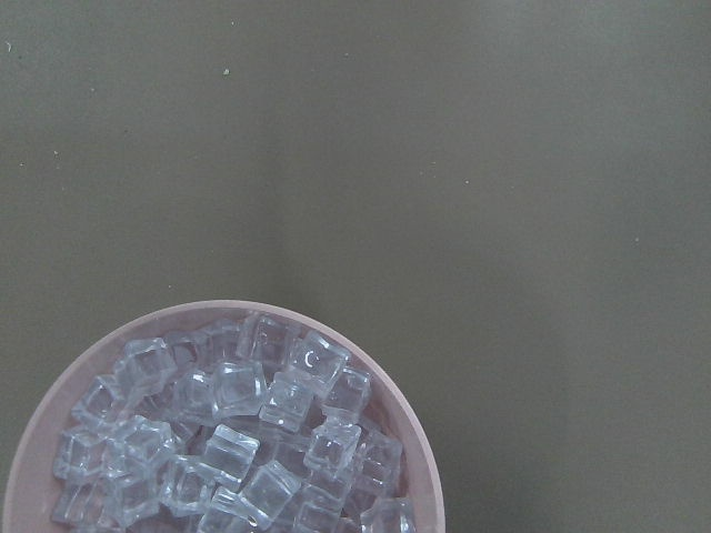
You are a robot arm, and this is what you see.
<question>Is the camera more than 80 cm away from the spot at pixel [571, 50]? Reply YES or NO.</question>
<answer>NO</answer>
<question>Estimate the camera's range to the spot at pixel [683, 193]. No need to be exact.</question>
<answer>33 cm</answer>
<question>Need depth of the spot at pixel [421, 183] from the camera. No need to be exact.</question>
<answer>34 cm</answer>
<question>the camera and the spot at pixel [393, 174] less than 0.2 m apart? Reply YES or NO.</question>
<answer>NO</answer>
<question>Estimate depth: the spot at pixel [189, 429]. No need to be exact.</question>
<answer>26 cm</answer>
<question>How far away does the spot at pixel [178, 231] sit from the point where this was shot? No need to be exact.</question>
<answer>34 cm</answer>
